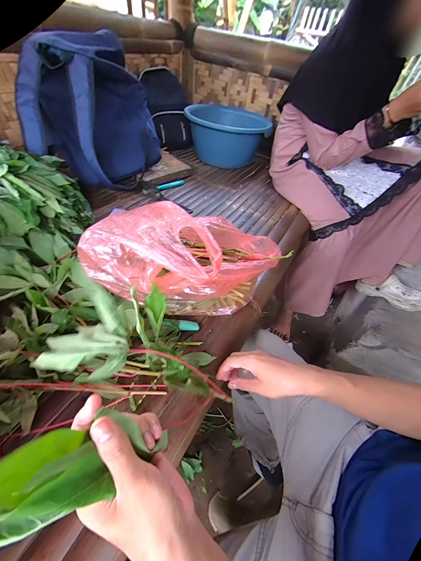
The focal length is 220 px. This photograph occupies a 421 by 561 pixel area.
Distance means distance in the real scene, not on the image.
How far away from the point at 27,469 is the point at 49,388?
0.799 ft

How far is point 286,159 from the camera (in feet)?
2.733

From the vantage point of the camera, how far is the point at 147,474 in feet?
0.564

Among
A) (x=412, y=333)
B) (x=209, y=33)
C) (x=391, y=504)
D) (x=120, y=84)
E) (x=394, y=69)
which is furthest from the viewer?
(x=209, y=33)

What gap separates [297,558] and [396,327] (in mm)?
841

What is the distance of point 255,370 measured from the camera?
0.355m

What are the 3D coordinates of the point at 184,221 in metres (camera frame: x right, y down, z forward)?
(-0.045, -0.100, 0.373)

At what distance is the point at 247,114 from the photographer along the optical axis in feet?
3.344

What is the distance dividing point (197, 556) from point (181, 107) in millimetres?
1221

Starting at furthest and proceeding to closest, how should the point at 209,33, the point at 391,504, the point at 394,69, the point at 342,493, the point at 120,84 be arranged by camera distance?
the point at 209,33
the point at 120,84
the point at 394,69
the point at 342,493
the point at 391,504

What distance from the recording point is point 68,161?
2.272 feet

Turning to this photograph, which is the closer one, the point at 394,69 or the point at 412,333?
the point at 394,69

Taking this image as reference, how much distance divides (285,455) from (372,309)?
30.70 inches

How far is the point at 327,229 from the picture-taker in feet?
2.450

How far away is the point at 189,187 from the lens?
0.850m

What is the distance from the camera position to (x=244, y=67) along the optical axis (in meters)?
0.946

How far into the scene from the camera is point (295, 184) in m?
0.805

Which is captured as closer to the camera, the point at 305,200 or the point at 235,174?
the point at 305,200

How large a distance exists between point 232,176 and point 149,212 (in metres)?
0.646

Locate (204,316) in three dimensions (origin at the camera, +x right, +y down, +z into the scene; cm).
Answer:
(-1.4, 7.9, 47.7)

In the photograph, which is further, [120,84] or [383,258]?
[383,258]

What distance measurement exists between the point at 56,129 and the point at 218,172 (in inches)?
23.40

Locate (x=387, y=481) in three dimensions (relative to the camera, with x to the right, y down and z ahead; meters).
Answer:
(0.235, 0.267, 0.290)
